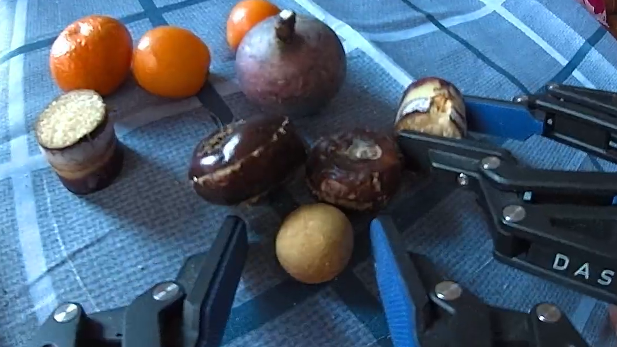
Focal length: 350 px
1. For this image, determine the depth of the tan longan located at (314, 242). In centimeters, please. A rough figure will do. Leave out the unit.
11
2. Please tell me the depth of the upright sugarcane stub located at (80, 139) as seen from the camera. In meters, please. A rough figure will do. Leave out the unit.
0.11
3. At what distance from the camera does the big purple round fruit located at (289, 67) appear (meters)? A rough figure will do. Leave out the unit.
0.14
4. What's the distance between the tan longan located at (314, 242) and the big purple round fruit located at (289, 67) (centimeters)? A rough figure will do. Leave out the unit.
7
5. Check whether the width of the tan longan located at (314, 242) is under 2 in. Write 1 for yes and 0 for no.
1
